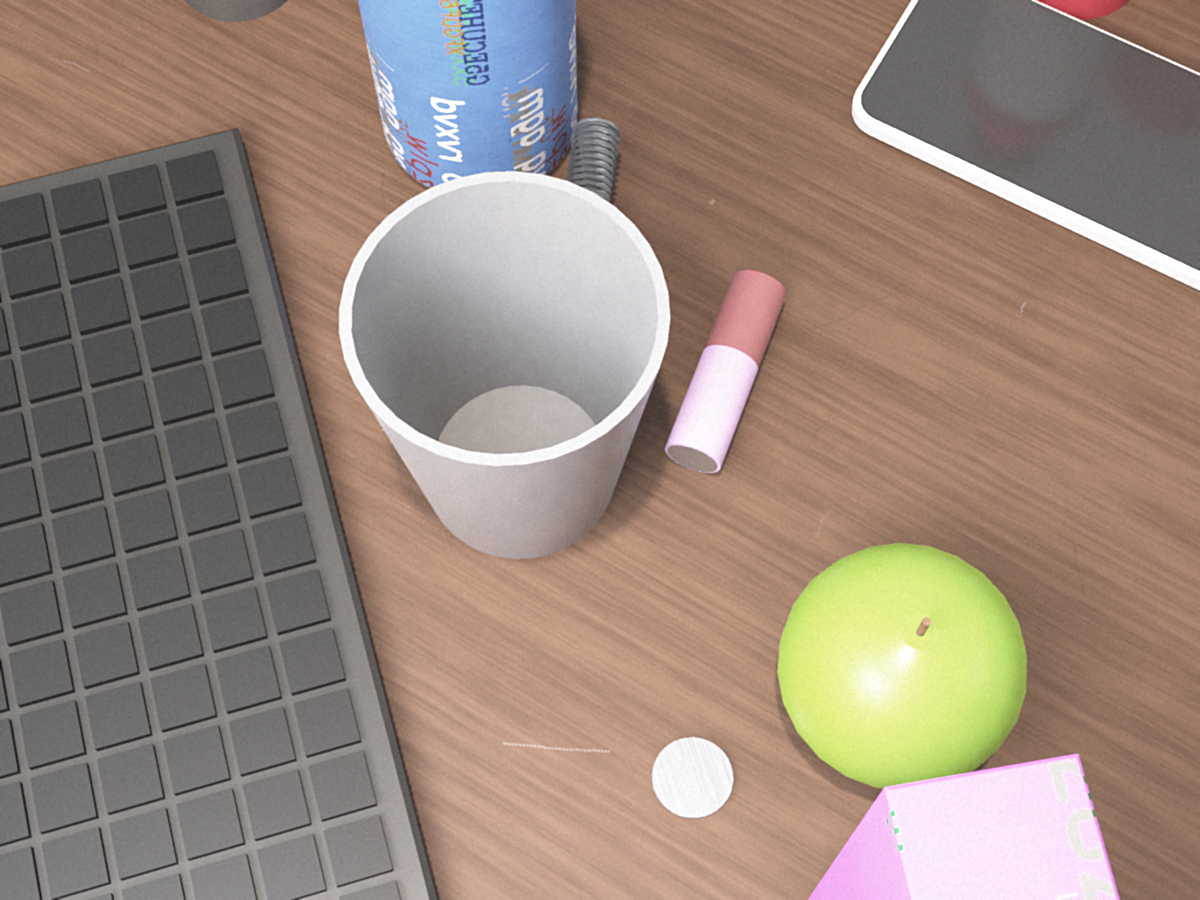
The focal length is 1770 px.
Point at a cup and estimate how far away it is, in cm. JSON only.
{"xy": [508, 352], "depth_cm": 54.7}
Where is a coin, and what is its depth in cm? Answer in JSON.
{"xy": [692, 778], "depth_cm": 51.7}
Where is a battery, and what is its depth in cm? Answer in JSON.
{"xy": [726, 372], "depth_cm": 55.0}
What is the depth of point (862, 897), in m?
0.394
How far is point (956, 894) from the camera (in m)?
0.341
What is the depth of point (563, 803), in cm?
51.6
